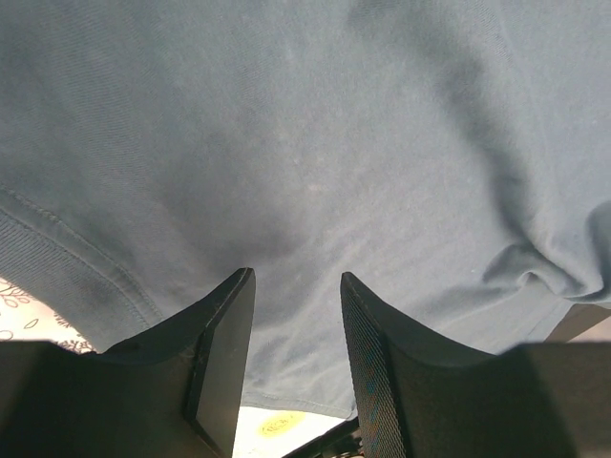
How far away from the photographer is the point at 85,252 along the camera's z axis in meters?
0.136

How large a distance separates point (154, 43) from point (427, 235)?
15.6 centimetres

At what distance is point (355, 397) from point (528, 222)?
18.3 cm

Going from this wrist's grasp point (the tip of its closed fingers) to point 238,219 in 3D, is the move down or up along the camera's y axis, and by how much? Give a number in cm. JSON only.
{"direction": "up", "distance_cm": 2.3}

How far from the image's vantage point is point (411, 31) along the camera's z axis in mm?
130

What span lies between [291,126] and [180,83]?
4.1 cm

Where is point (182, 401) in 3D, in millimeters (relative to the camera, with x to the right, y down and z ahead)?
(-20, 29, 64)

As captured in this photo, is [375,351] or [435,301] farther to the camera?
[435,301]

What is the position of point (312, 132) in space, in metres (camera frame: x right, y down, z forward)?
(0.005, -0.038, 0.140)

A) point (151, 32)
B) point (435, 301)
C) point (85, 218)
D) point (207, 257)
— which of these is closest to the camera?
point (151, 32)

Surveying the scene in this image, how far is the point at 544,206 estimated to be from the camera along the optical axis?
8.82 inches

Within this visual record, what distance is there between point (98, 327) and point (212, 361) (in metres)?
0.102

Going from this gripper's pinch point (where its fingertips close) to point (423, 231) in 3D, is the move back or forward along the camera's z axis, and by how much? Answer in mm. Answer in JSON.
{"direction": "forward", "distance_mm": 48}

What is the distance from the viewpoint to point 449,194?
187 mm

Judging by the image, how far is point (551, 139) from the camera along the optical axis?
190mm

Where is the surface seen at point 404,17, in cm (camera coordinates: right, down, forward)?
(3.6, -7.3, 12.6)

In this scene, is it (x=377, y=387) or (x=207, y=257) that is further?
(x=207, y=257)

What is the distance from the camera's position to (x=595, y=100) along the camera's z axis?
0.606ft

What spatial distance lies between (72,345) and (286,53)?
5.81 inches

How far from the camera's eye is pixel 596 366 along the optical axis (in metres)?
0.031

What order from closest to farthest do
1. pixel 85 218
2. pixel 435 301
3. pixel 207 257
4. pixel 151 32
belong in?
pixel 151 32
pixel 85 218
pixel 207 257
pixel 435 301

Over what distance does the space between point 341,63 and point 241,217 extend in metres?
0.068

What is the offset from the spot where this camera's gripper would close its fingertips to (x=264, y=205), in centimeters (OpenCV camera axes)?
(-1.2, -2.9, 0.3)

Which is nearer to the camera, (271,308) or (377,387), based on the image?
(377,387)

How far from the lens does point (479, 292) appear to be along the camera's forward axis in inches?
10.25

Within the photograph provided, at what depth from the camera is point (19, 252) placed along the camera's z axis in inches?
5.00

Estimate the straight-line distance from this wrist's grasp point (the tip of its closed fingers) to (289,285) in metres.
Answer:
0.037
